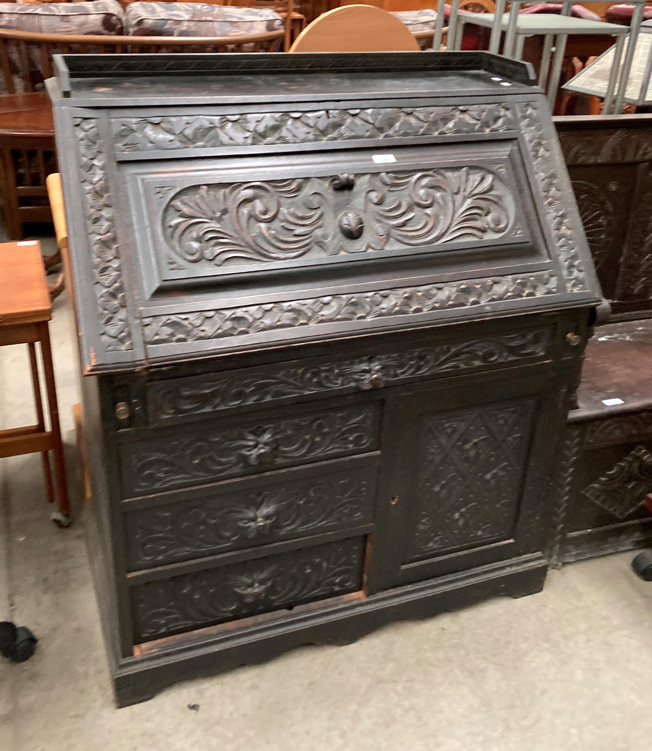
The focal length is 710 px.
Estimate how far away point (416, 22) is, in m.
4.801
